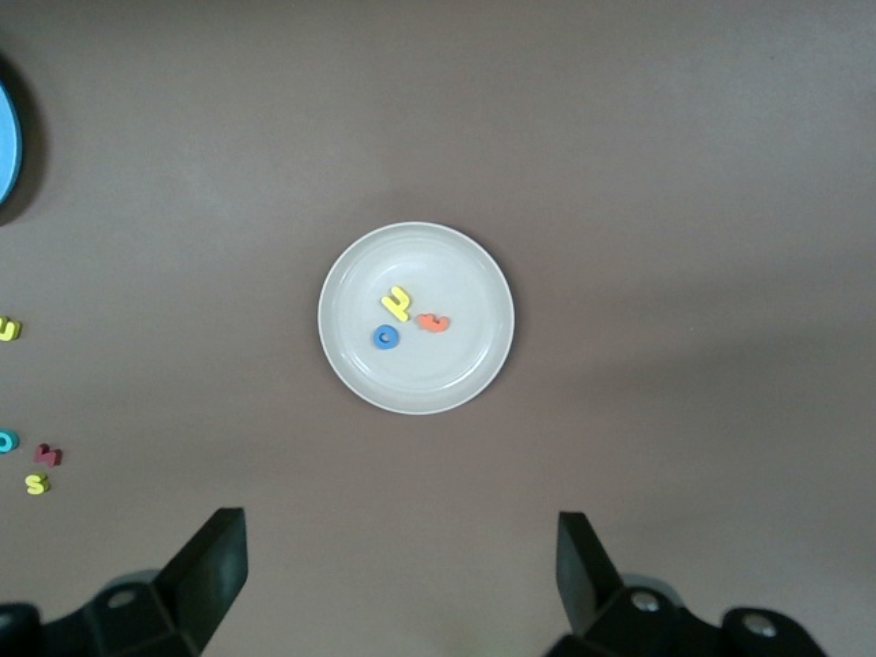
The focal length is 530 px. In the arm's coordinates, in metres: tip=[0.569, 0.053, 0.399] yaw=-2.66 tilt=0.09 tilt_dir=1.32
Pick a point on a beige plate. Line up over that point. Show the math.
Beige plate: at (472, 371)
Where the gripper would land: (450, 318)
Gap right in the picture: about 0.022 m
Gap up in the picture: about -0.057 m
Picture right, in the arm's axes = (cos(yaw), sin(yaw)) = (cos(-2.66), sin(-2.66)) = (-0.886, -0.463)
Picture up, in the arm's axes = (-sin(yaw), cos(yaw)) = (0.463, -0.886)
Move = gap right * picture right + gap up * picture up = 0.022 * (-0.886, -0.463) + (-0.057) * (0.463, -0.886) = (-0.046, 0.040) m
Goal = tip + move = (0.569, 0.053) + (-0.046, 0.040) = (0.523, 0.093) m
Length of the move = sqrt((-0.046)^2 + 0.040^2) = 0.061 m
Lined up before the move (within 0.02 m)? 0.061 >= 0.02, so no
